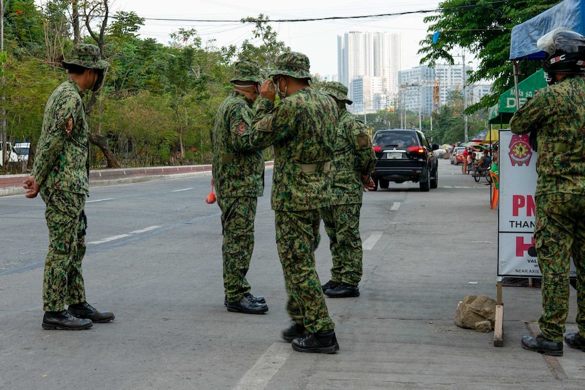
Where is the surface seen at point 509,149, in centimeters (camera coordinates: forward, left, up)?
(562, -157, 33)

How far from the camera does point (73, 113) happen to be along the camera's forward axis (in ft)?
17.7

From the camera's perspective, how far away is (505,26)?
2606 centimetres

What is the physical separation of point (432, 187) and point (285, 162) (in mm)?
20876

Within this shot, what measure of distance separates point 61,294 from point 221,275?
2.59 m

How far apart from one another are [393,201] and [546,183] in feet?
47.0

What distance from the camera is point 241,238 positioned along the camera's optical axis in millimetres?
6141

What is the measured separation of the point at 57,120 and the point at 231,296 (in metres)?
1.93

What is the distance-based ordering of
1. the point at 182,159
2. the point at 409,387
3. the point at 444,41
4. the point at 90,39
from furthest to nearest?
the point at 182,159 → the point at 90,39 → the point at 444,41 → the point at 409,387

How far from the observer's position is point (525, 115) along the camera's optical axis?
4938 mm

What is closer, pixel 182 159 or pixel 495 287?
pixel 495 287

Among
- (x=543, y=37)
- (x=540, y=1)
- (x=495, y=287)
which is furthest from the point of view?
(x=540, y=1)

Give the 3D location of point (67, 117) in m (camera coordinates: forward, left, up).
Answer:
(5.35, 1.55, 0.54)

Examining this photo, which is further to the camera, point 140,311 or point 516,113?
point 140,311

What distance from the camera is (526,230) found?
5.77m

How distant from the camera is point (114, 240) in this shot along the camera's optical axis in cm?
1086

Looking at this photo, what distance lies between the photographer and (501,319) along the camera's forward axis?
17.3 ft

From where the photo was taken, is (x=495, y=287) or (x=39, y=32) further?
(x=39, y=32)

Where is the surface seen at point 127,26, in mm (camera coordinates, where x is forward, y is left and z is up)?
(33094, 6997, 7185)

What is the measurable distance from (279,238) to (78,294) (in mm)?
1772

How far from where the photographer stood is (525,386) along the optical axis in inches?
169

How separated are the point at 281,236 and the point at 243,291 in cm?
145

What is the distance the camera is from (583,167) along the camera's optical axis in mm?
4820
